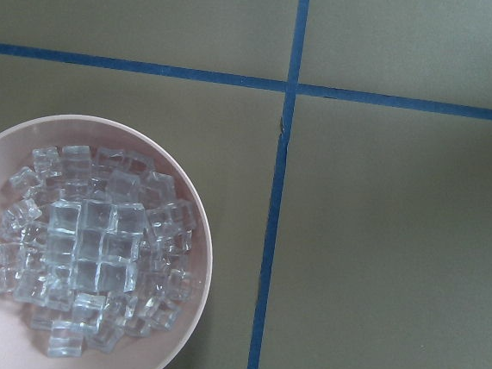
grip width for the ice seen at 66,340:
2.6 cm
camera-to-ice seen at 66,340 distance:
32.2 cm
